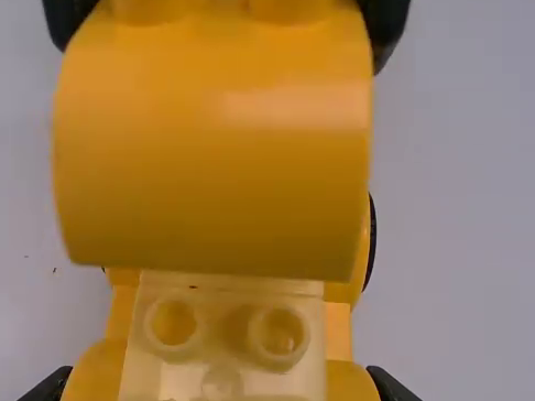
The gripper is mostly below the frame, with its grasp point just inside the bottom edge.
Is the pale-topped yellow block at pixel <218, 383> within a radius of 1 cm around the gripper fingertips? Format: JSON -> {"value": false}
